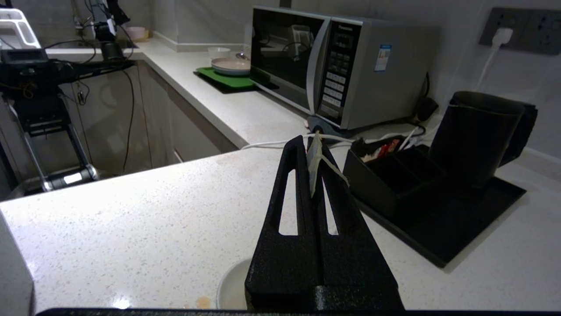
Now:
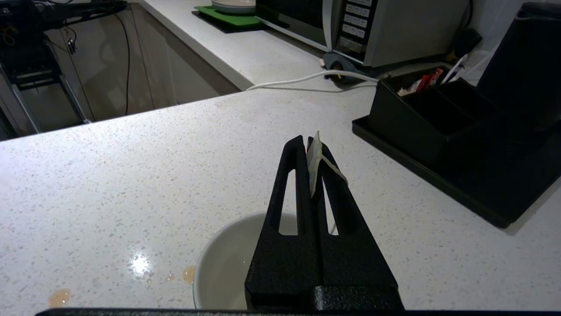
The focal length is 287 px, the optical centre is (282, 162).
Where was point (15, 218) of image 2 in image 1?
[60, 259]
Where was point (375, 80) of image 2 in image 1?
[350, 141]
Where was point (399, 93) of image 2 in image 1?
[364, 159]
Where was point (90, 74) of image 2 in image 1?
[94, 121]
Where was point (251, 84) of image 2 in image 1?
[246, 143]
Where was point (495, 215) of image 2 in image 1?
[436, 258]
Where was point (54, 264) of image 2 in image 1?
[95, 296]
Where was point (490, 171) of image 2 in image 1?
[437, 221]
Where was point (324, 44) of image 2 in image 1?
[308, 108]
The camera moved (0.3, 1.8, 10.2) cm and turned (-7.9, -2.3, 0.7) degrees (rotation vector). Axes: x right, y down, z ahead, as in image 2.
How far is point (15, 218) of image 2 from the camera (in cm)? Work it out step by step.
Same point in image 1: (60, 259)
Lens distortion: small
Without the rotation = (60, 259) rotated by (7.9, 2.3, -0.7) degrees = (86, 217)
Shift in x = 86 − 15 = 71 px
Pixels from centre = 86 − 282 = -196 px
Depth = (focal length × move right − pixels from centre × move ahead) ÷ shift = (287 × 0.3 − (-196) × 10.2) ÷ 71 = (86.1 − (-1999.2)) ÷ 71 = 2085.3 ÷ 71 = 29.4 cm
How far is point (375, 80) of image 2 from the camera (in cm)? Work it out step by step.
Same point in image 1: (350, 141)
Lens distortion: small
Without the rotation = (350, 141) rotated by (7.9, 2.3, -0.7) degrees = (363, 99)
Shift in y = 99 − 80 = 19 px
Pixels from centre = 99 − 162 = -63 px
Depth = (focal length × move down − pixels from centre × move ahead) ÷ shift = (287 × 1.8 − (-63) × 10.2) ÷ 19 = (516.6 − (-642.6)) ÷ 19 = 1159.2 ÷ 19 = 61.0 cm
